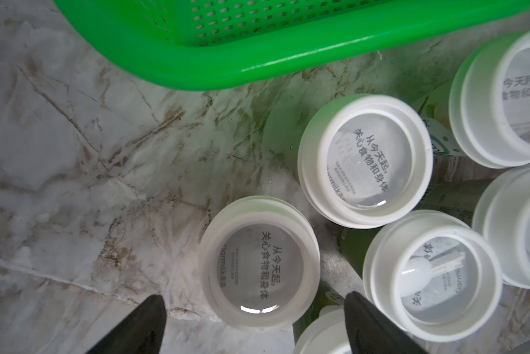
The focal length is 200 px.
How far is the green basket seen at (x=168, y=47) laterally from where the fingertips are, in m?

Left 0.035 m

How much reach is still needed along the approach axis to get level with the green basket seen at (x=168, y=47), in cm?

3.7 cm

